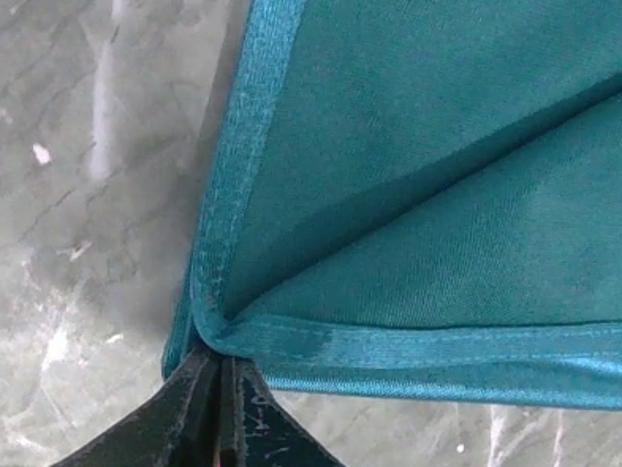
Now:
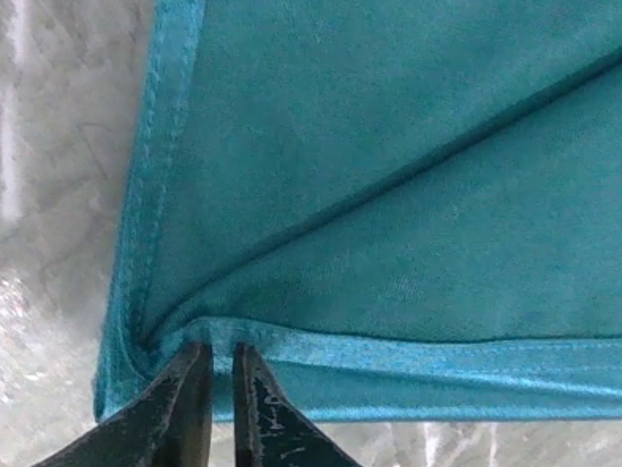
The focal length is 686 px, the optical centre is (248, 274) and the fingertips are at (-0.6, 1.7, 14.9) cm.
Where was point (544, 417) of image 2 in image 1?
[611, 406]
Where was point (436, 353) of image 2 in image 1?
[508, 336]
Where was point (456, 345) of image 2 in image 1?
[531, 328]
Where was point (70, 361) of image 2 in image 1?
[146, 325]
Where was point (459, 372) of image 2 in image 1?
[531, 356]
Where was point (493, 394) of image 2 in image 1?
[564, 379]
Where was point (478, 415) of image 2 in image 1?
[544, 400]
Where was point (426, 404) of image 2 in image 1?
[495, 385]
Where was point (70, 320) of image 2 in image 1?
[148, 283]
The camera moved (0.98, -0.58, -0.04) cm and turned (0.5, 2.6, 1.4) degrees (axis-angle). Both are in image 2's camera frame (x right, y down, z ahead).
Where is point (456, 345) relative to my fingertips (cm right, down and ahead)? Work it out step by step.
Match in image 1: (531, 328)
Lens distortion: small
Corrected for the turn = (531, 328) rotated by (-0.5, -2.6, -1.4) degrees = (497, 327)
Shift in x = 497 - 456 = 41 px
Pixels from centre = 497 - 248 = 249 px
Depth = (focal length * move right - pixels from centre * move ahead) / shift = (686 * 0.98 - 249 * (-0.04)) / 41 = (672.28 - (-9.96)) / 41 = 682.24 / 41 = 16.6 cm
Right of the camera = (x - centre x) * depth / focal length = (456 - 248) * 16.6 / 686 = 5.0 cm
Down from the camera = (y - centre y) * depth / focal length = (345 - 274) * 16.6 / 686 = 1.7 cm
From the fingertips = (right, down, depth) - fingertips = (5.0, 1.7, 16.6) - (-0.6, 1.7, 14.9) = (5.6, 0.0, 1.7) cm
Is that point where the fingertips would close? no
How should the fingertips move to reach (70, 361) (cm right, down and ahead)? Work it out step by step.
Match in image 1: (146, 325)
Lens distortion: small
Corrected for the turn = (146, 325) rotated by (-0.5, -2.6, -1.4) degrees = (115, 334)
Shift in x = 115 - 70 = 45 px
Pixels from centre = 115 - 248 = -133 px
Depth = (focal length * move right - pixels from centre * move ahead) / shift = (686 * 0.98 - (-133) * (-0.04)) / 45 = (672.28 - 5.32) / 45 = 666.96 / 45 = 14.8 cm
Right of the camera = (x - centre x) * depth / focal length = (70 - 248) * 14.8 / 686 = -3.8 cm
Down from the camera = (y - centre y) * depth / focal length = (361 - 274) * 14.8 / 686 = 1.9 cm
From the fingertips = (right, down, depth) - fingertips = (-3.8, 1.9, 14.8) - (-0.6, 1.7, 14.9) = (-3.2, 0.2, -0.1) cm
Is that point where the fingertips would close? maybe
